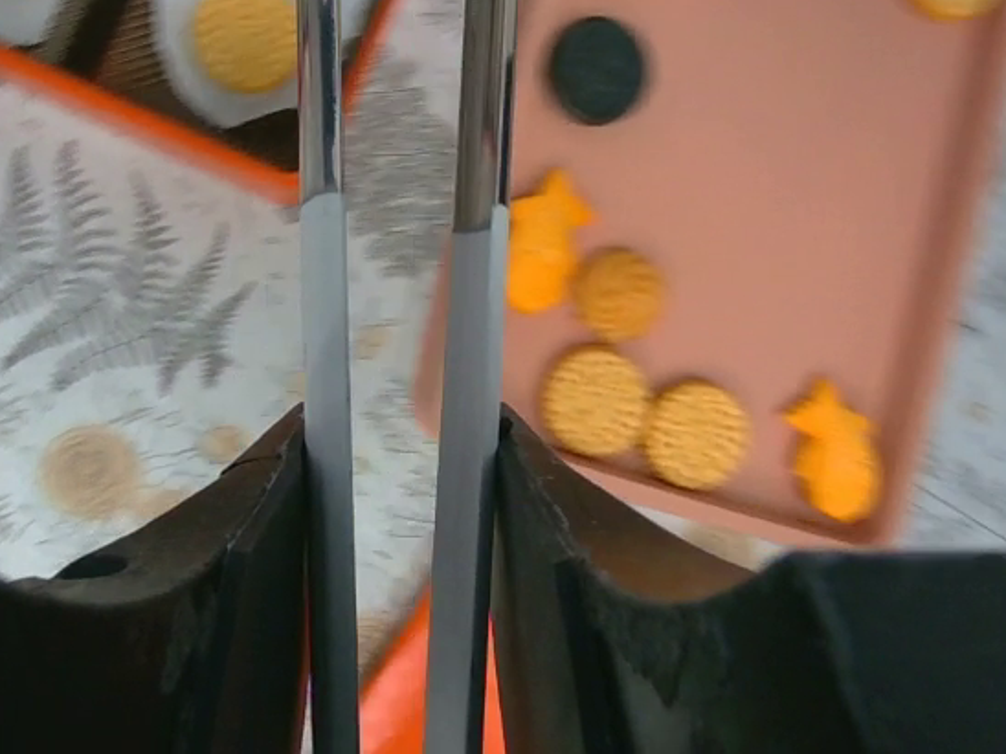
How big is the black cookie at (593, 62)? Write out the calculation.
Physical size ~ 4.5 cm
Opposite edges: (573, 23), (620, 116)
Size in the image = sqrt((620 - 573)**2 + (116 - 23)**2) = 104 px
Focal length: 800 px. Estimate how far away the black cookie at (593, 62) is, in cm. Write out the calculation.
Depth = focal length * physical size / size in the image = 800 * 4.5 / 104 = 34.6 cm
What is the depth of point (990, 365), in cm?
40.8
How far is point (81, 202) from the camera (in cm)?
33.5
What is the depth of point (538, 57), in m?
0.339
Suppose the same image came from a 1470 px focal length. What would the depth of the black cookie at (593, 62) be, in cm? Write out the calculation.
Depth = focal length * physical size / size in the image = 1470 * 4.5 / 104 = 63.6 cm
